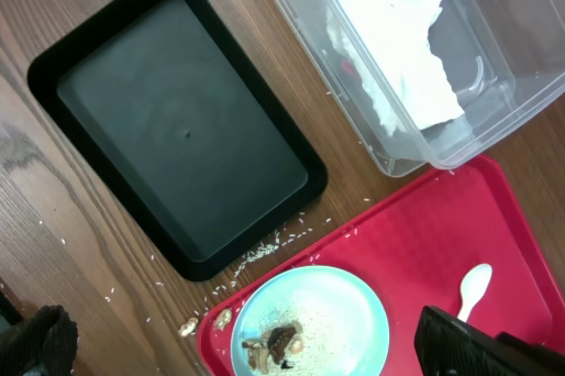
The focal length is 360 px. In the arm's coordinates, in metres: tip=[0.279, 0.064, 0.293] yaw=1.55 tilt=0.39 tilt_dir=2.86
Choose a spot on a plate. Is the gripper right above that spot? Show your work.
Plate: pixel (334, 313)
Going straight down, the gripper lands at: (215, 206)
Offset right in the picture ≈ 0.142 m
Offset up in the picture ≈ -0.128 m
Picture right, in the arm's axes = (cos(yaw), sin(yaw)) = (cos(1.55), sin(1.55)) = (0.021, 1.000)
Picture up, in the arm's axes = (-sin(yaw), cos(yaw)) = (-1.000, 0.021)
Move = offset right × picture right + offset up × picture up = 0.142 × (0.021, 1.000) + (-0.128) × (-1.000, 0.021) = (0.131, 0.139) m
New position = tip + move = (0.279, 0.064) + (0.131, 0.139) = (0.410, 0.203) m
Distance to move = √(0.131² + 0.139²) = 0.191 m
Lined up (within 0.02 m)? 0.191 ≥ 0.02, so no
